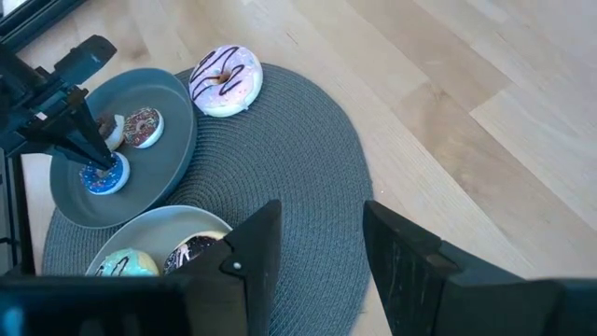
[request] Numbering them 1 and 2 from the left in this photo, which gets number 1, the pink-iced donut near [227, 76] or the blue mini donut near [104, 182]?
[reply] the blue mini donut
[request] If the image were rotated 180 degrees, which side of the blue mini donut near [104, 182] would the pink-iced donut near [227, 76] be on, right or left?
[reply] left
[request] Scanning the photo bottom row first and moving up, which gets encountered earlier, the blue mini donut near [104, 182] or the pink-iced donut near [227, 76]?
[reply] the blue mini donut
